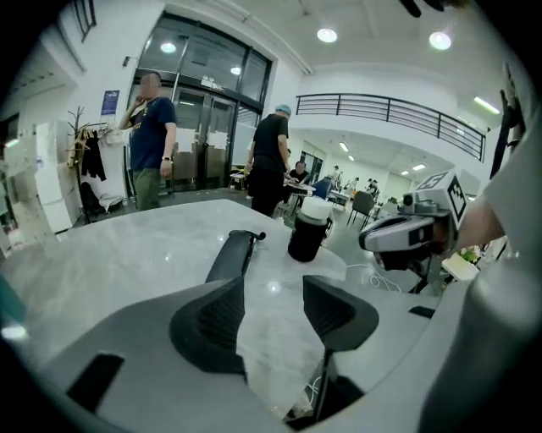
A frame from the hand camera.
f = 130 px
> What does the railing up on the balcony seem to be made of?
Dark metal
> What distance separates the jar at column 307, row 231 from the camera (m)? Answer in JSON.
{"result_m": 0.29}
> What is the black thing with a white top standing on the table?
A container, possibly a cup or jar
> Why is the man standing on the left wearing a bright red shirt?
His shirt is actually dark blue.
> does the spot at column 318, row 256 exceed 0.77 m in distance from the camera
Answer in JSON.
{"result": false}
